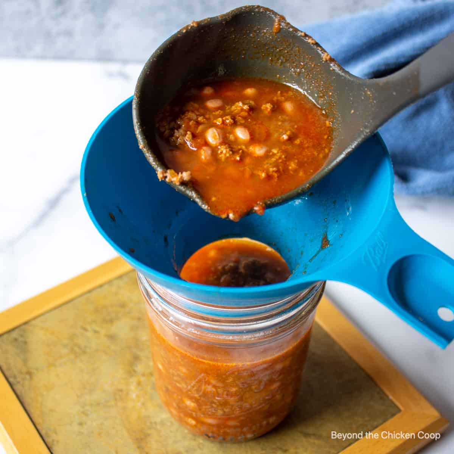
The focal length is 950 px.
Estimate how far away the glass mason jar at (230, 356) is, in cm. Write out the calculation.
Edge pixels: (139, 288), (324, 288)
Real size ≈ 8.3 cm
Apparent size = 324 − 139 = 185 px
Depth = focal length × real size ÷ apparent size = 950 × 8.3 ÷ 185 = 42.6 cm
